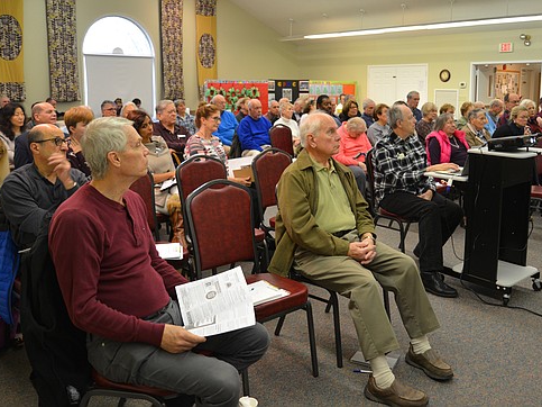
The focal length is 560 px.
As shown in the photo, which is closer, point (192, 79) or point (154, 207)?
point (154, 207)

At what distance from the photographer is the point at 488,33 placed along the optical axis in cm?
1121

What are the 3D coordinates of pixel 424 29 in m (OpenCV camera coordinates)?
(3.29, -3.71, 11.74)

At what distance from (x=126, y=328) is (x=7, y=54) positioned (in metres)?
10.2

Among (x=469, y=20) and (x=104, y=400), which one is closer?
(x=104, y=400)

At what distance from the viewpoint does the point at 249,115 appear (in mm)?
7200

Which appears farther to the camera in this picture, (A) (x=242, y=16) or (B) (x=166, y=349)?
(A) (x=242, y=16)

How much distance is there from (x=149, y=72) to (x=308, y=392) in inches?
434

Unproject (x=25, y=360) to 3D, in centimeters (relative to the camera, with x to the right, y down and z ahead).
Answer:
(-123, 79, 290)

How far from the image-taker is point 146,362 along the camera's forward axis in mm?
1728

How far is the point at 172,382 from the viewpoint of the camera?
1.72m

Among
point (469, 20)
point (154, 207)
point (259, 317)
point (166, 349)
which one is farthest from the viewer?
point (469, 20)

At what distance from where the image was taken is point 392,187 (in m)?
3.89

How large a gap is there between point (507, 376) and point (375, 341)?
2.48ft

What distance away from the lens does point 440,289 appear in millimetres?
3662

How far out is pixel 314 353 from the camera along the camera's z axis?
8.64 feet

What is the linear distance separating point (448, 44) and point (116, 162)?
1155cm

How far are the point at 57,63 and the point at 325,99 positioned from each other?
588 centimetres

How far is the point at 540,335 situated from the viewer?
9.95ft

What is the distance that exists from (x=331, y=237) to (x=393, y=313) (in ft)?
3.24

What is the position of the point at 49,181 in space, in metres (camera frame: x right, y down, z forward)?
(-1.09, -0.11, 2.86)

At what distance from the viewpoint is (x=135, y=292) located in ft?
6.02

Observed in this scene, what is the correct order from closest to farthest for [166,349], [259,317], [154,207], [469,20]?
[166,349]
[259,317]
[154,207]
[469,20]
